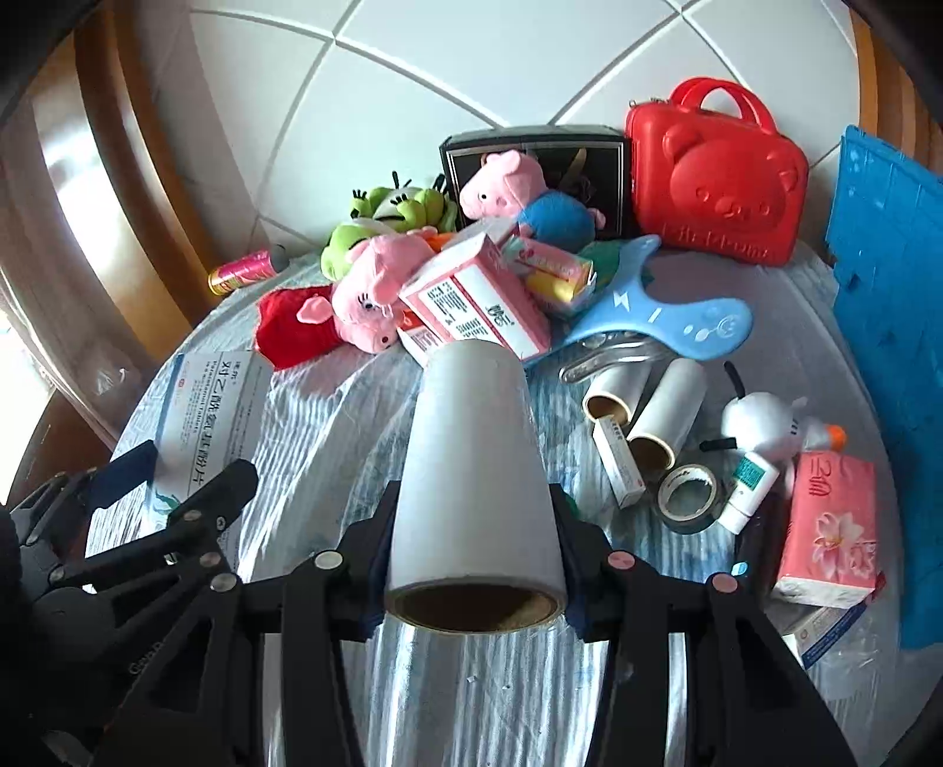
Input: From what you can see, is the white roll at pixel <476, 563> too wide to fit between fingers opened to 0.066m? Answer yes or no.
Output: no
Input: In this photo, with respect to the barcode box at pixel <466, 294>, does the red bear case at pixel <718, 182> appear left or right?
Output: right
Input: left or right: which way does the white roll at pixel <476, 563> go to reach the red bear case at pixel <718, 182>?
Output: right
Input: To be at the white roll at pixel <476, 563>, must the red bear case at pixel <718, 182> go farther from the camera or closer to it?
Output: closer
